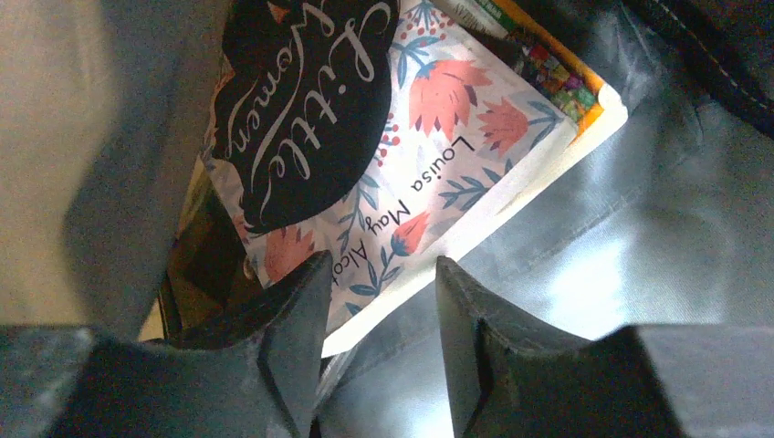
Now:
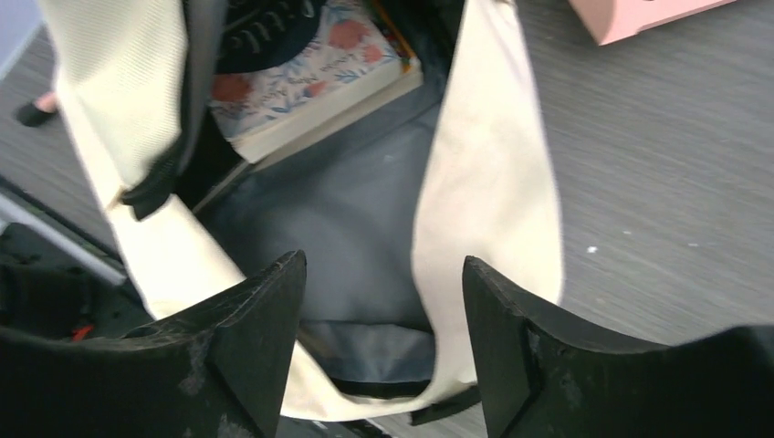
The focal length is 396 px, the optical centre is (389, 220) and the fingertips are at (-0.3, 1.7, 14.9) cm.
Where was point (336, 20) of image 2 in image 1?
[417, 70]
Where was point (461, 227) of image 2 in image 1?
out of view
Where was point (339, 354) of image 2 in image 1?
out of view
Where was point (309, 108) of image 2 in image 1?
[408, 278]
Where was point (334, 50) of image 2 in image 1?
[427, 138]
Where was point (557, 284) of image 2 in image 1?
out of view
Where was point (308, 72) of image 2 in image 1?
[393, 198]
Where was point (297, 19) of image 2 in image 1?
[352, 92]
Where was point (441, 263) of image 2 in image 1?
out of view
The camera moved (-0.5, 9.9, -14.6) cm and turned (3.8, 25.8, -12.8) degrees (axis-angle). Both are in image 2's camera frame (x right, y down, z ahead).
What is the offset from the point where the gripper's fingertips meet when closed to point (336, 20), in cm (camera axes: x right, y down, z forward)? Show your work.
Match in image 1: (417, 70)
Lens distortion: small
With the camera's turn undone = (417, 70) rotated by (-3.8, -25.8, 12.8) degrees = (266, 82)
Parallax in x = 266 − 336 = -70 px
Pixels from centre = 266 − 389 = -123 px
Depth = (focal length × move right − pixels from centre × move ahead) / parallax = (396 × (-0.5) − (-123) × (-14.6)) / (-70) = (-198 − 1795.8) / (-70) = -1993.8 / (-70) = 28.5 cm
Right of the camera ≈ -3.9 cm
Down from the camera ≈ -14.5 cm
Offset = (right, down, depth) − fingertips = (-3.9, -14.5, 28.5) − (-0.3, 1.7, 14.9) = (-3.6, -16.2, 13.6) cm
Would the fingertips close on that exact spot? no
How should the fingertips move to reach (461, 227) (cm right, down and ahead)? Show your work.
Match in image 1: out of view, so can't triangulate
Depth ≈ 24.1 cm
Right of the camera = (x − centre x) × depth / focal length = (461 − 389) × 24.1 / 396 = 4.4 cm
Down from the camera = (y − centre y) × depth / focal length = (227 − 220) × 24.1 / 396 = 0.4 cm
Offset = (right, down, depth) − fingertips = (4.4, 0.4, 24.1) − (-0.3, 1.7, 14.9) = (4.7, -1.3, 9.2) cm
Would the fingertips close on that exact spot? no
